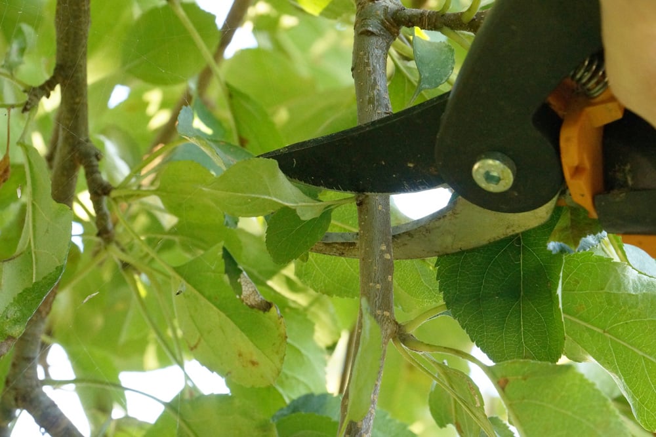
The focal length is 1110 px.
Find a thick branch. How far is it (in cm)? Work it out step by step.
Pixel: (436, 19)
Opposite edges: (391, 16), (482, 23)
Apparent span = √((482 - 391)² + (23 - 16)²) = 91 px
Physical span ≈ 3.1 cm
Distance = focal length × physical span / apparent span = 1110 × 3.1 / 91 = 37.8 cm
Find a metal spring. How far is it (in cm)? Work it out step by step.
Pixel: (591, 76)
Opposite edges: (590, 97), (593, 54)
Apparent span = √((593 - 590)² + (97 - 54)²) = 43 px
Physical span ≈ 1.1 cm
Distance = focal length × physical span / apparent span = 1110 × 1.1 / 43 = 28.4 cm
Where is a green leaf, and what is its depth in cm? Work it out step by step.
Pixel: (508, 295)
Opposite edges: (483, 225), (546, 360)
Apparent span = √((546 - 483)² + (360 - 225)²) = 149 px
Physical span ≈ 4.8 cm
Distance = focal length × physical span / apparent span = 1110 × 4.8 / 149 = 35.8 cm
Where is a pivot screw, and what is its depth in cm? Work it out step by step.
Pixel: (494, 172)
Opposite edges: (471, 168), (514, 176)
Apparent span = √((514 - 471)² + (176 - 168)²) = 44 px
Physical span ≈ 1.2 cm
Distance = focal length × physical span / apparent span = 1110 × 1.2 / 44 = 30.3 cm
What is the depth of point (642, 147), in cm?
30.5
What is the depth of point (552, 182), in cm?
30.8
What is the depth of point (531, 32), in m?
0.285
